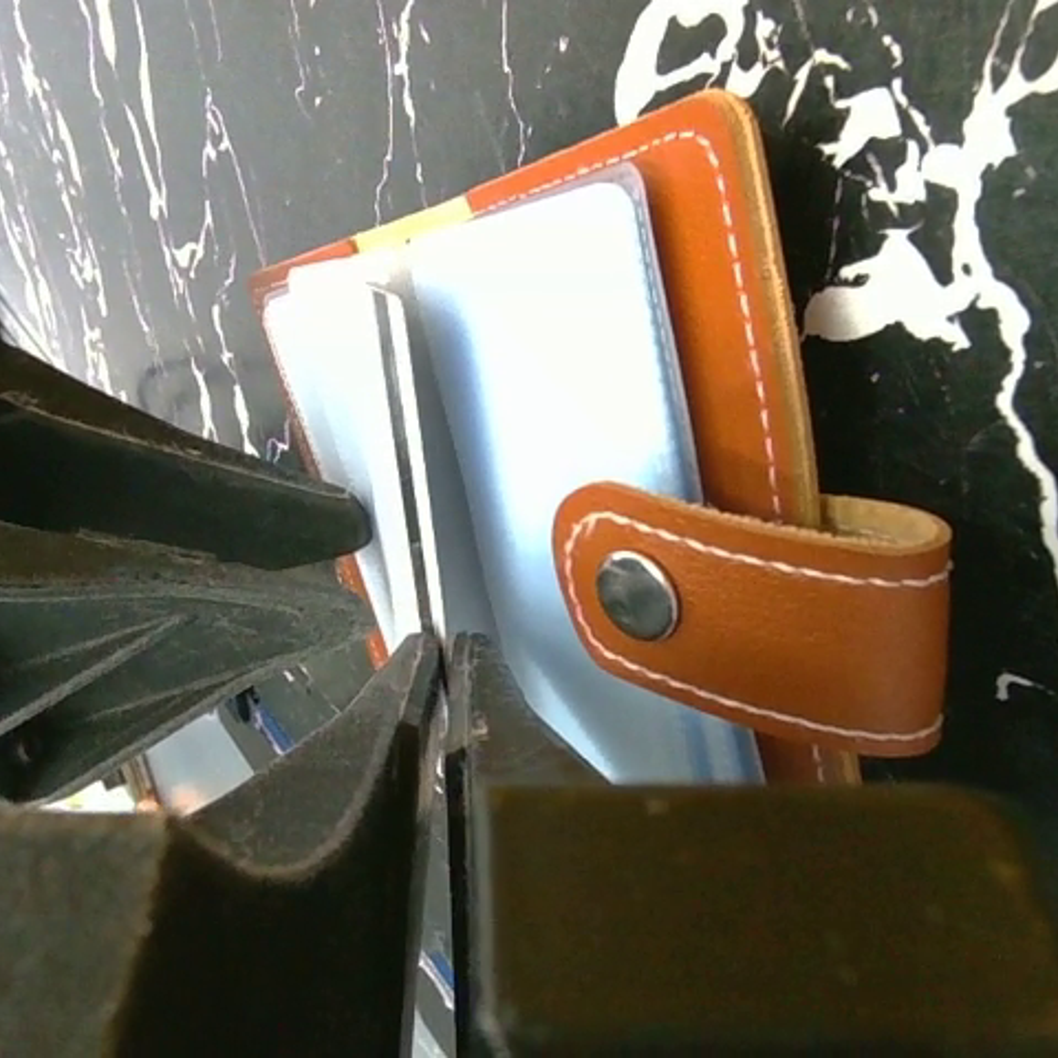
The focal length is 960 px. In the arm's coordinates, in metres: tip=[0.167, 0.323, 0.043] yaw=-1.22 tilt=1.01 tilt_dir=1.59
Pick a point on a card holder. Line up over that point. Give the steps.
Card holder: pixel (803, 651)
Spot straight below the gripper: (584, 589)
Gap right in the image ≈ 0.058 m
Gap up in the image ≈ 0.040 m (measured in the arm's xy plane; from this camera angle, the point appears below the landing spot)
Image right, in the arm's axes = (cos(yaw), sin(yaw)) = (cos(-1.22), sin(-1.22)) = (0.344, -0.939)
Image up, in the arm's axes = (-sin(yaw), cos(yaw)) = (0.939, 0.344)
Move = gap right × image right + gap up × image up = 0.058 × (0.344, -0.939) + 0.040 × (0.939, 0.344) = (0.058, -0.041) m
New position = tip + move = (0.167, 0.323) + (0.058, -0.041) = (0.225, 0.282) m
Length of the move = √(0.058² + (-0.041)²) = 0.071 m
Already lined up (within 0.02 m)? 0.071 ≥ 0.02, so no
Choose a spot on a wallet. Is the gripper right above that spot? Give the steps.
Wallet: pixel (569, 303)
Spot straight below the gripper: (584, 589)
Gap right in the image ≈ 0.017 m
Gap up in the image ≈ 0.060 m
Image right, in the arm's axes = (cos(yaw), sin(yaw)) = (cos(-1.22), sin(-1.22)) = (0.344, -0.939)
Image up, in the arm's axes = (-sin(yaw), cos(yaw)) = (0.939, 0.344)
Move = gap right × image right + gap up × image up = 0.017 × (0.344, -0.939) + 0.060 × (0.939, 0.344) = (0.062, 0.005) m
New position = tip + move = (0.167, 0.323) + (0.062, 0.005) = (0.229, 0.328) m
Length of the move = √(0.062² + 0.005²) = 0.062 m
Lined up (within 0.02 m)? 0.062 ≥ 0.02, so no
